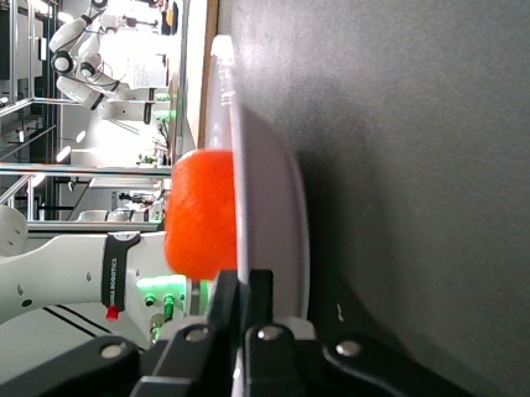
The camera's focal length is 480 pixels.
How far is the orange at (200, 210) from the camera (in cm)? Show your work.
Actual size ≈ 6.0 cm
Edge pixels: (200, 150), (200, 280)
Size in pixels = 280 - 150 = 130 px
Depth = focal length * actual size / size in pixels = 480 * 6.0 / 130 = 22.2 cm
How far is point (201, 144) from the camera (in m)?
0.694
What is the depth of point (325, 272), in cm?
20.8
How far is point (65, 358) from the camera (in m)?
0.110
